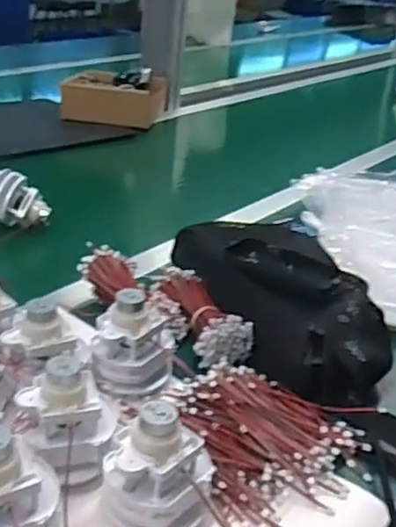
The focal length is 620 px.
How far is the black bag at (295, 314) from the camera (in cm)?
60.9
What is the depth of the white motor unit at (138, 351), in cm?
52.6
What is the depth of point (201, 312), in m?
0.582
